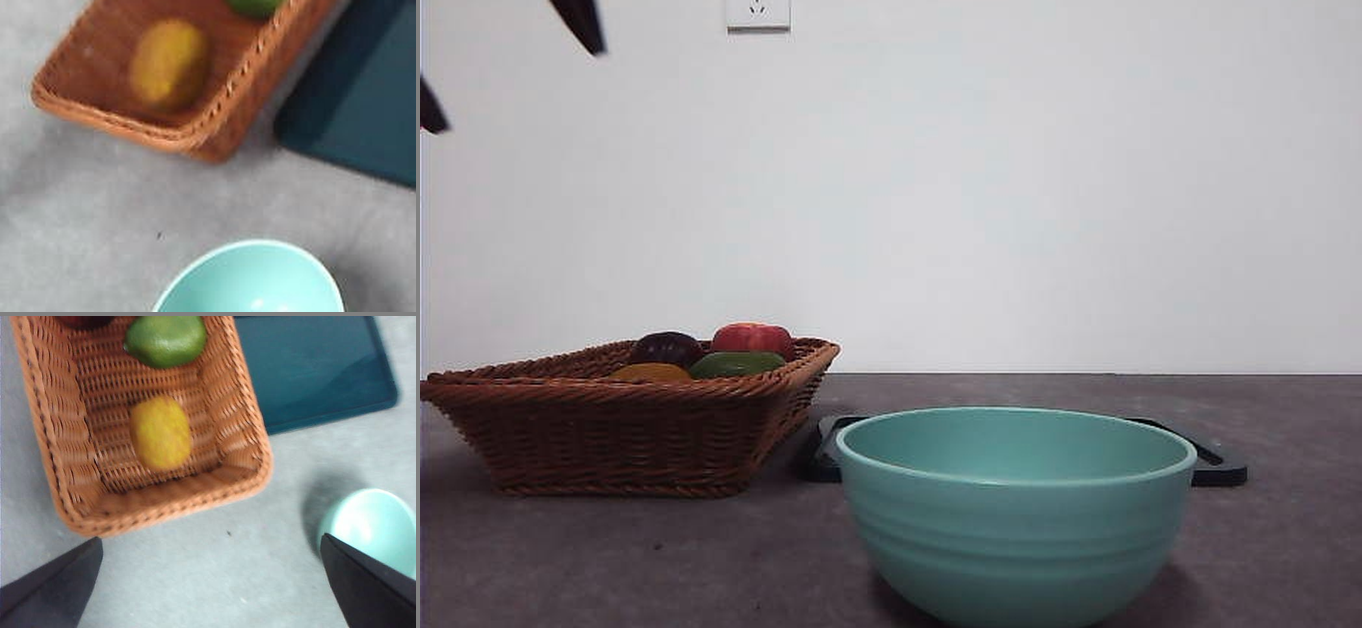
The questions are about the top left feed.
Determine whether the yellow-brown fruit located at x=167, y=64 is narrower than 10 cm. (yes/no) Yes
